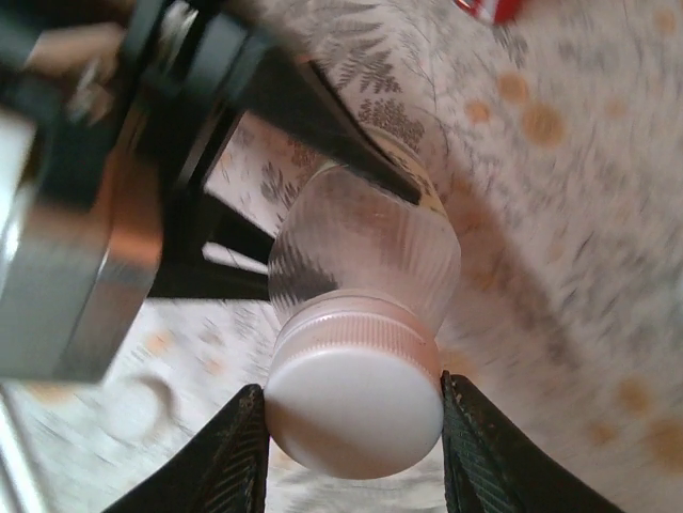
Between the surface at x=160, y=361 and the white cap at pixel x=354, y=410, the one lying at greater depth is the surface at x=160, y=361.
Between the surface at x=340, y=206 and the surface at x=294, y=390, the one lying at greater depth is the surface at x=340, y=206.
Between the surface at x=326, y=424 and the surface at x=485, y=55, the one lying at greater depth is the surface at x=485, y=55.
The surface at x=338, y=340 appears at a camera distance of 8.1 cm.
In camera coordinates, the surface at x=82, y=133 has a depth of 6.6 cm.
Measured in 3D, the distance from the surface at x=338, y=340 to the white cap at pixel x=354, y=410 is 1.5 cm.
